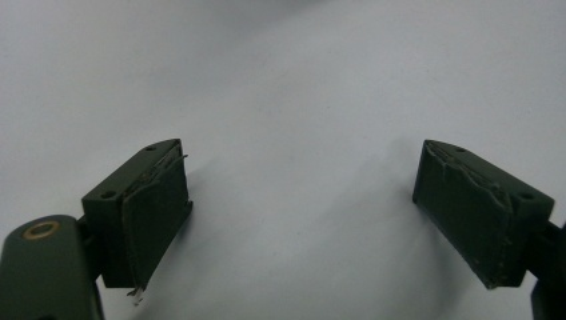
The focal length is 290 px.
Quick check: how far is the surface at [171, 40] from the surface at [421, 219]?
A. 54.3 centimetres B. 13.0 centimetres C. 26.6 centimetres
B. 13.0 centimetres
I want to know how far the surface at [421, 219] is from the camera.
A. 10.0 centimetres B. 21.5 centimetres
A. 10.0 centimetres
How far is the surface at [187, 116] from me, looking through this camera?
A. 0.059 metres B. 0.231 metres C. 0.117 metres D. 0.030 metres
C. 0.117 metres
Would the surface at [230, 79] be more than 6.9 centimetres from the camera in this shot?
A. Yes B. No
A. Yes
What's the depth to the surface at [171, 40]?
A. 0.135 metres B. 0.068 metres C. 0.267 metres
A. 0.135 metres
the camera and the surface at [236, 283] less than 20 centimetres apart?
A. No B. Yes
B. Yes
